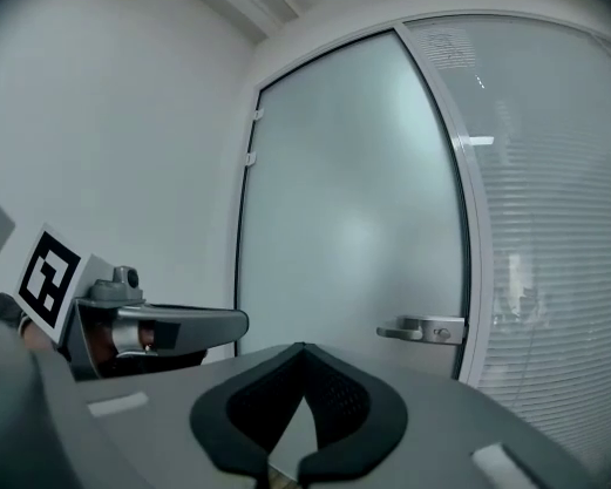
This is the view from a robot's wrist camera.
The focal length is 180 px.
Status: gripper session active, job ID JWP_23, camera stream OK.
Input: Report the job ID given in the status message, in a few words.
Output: Job ID JWP_23
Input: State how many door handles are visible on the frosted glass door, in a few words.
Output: One door handle
Input: Looking at this photo, is the surface at 319,299 or the surface at 285,103 farther from where the picture was taken?
Output: Of the surface at 319,299 and the surface at 285,103, the one sitting further away is the surface at 285,103.
Input: For this photo, is the surface at 408,276 or the surface at 181,253 closer to the camera?
Output: The surface at 408,276 and the surface at 181,253 differ in depth, and the closer of them is the surface at 408,276.
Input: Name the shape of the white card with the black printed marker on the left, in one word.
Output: Square
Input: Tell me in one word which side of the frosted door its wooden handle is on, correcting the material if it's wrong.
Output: Metal
Input: Please tell me the depth of the spot at 422,331 as seen from the camera.
Output: The z-distance from the camera to the spot at 422,331 is 341 mm.
